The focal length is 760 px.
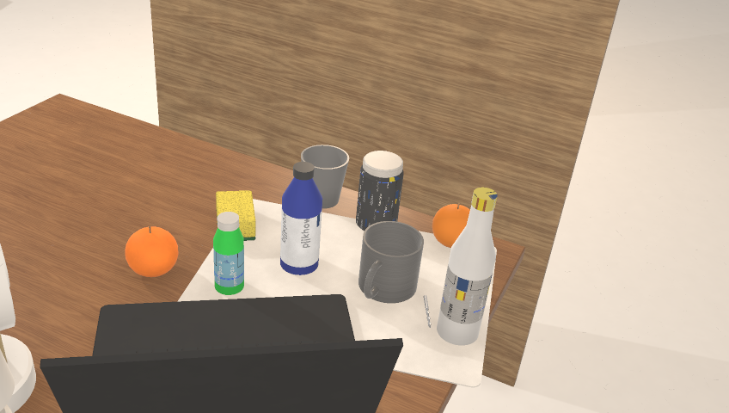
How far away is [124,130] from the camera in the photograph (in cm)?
148.4

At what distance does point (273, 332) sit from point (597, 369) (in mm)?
1175

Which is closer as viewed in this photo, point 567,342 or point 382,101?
point 382,101

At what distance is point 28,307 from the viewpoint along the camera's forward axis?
1.049 m

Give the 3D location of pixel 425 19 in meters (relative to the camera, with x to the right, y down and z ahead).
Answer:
(0.120, -0.369, 1.502)

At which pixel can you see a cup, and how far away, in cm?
[326,176], 126.7 cm

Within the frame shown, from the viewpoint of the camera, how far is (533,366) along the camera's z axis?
1921 millimetres

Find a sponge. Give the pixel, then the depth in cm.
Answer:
[241, 207], 122.2 cm

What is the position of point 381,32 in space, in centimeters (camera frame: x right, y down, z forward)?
(3.4, -35.7, 155.7)

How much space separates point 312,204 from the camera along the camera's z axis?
3.582 ft

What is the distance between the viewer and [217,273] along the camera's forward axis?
1.086 meters

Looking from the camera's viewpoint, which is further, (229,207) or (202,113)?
(202,113)

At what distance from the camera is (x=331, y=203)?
1.312m

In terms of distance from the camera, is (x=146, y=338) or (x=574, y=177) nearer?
(x=146, y=338)

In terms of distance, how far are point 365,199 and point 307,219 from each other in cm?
15.3

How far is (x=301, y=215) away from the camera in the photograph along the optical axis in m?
1.094

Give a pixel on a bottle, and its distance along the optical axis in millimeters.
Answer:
(468, 274), 987 millimeters

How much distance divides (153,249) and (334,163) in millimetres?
376

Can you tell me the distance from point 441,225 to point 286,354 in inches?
20.69

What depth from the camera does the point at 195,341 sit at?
1002mm

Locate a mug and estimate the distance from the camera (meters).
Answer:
(387, 269), 1.084 meters
